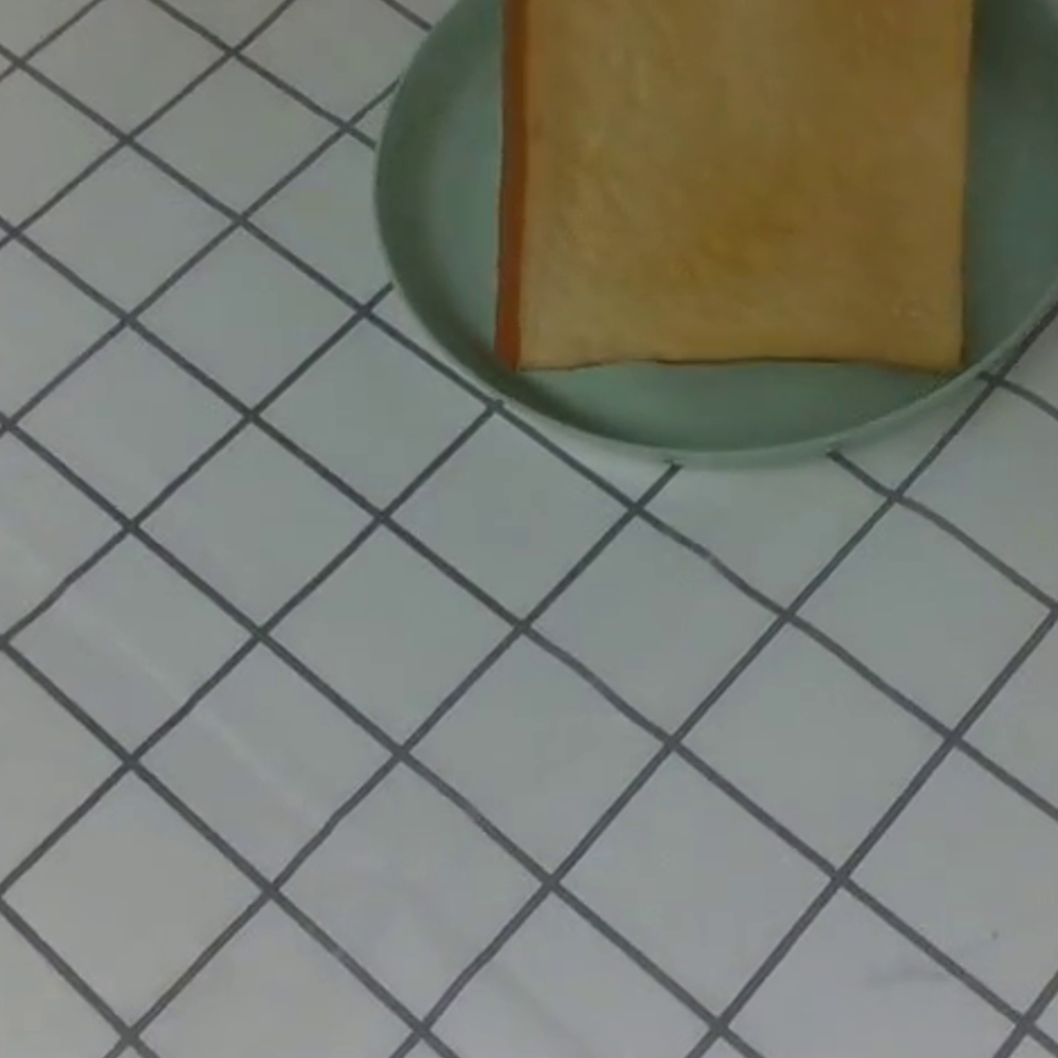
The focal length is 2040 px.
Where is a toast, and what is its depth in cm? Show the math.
Position in the image: (741, 10)
Edge pixels: (503, 107), (968, 121)
Size in the image = √((968 − 503)² + (121 − 107)²) = 465 px
True size ≈ 11.0 cm
Distance = focal length × true size ÷ size in the image = 2040 × 11.0 ÷ 465 = 48.3 cm
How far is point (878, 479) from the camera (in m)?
0.490
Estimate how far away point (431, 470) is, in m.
0.506
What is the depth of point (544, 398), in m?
0.507
